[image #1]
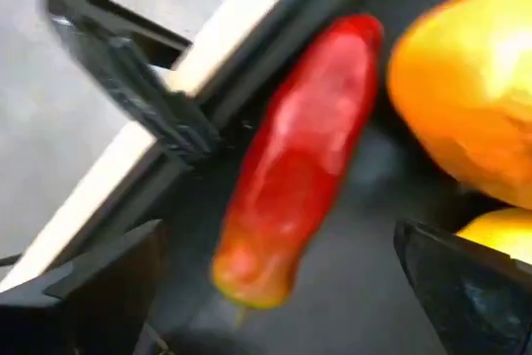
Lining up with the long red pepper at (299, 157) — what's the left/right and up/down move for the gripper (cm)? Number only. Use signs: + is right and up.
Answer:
[+0.6, +2.0]
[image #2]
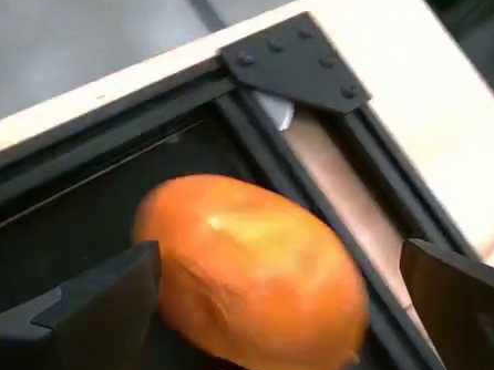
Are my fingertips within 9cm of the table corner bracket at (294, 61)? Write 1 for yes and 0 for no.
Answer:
0
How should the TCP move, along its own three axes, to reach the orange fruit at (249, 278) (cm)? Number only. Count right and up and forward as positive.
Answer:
[-1.2, -0.5, -0.6]
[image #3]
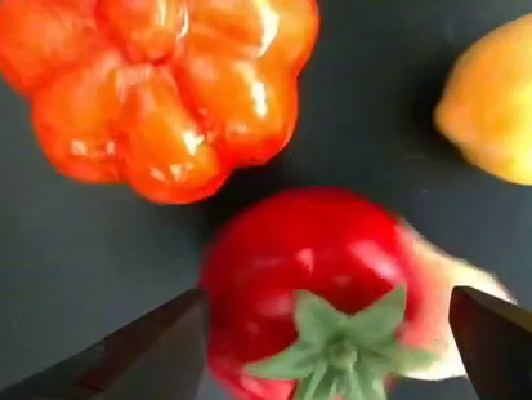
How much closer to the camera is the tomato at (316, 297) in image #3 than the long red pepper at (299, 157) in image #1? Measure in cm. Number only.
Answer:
2.4
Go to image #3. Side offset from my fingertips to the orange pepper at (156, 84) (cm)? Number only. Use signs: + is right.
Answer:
-4.2
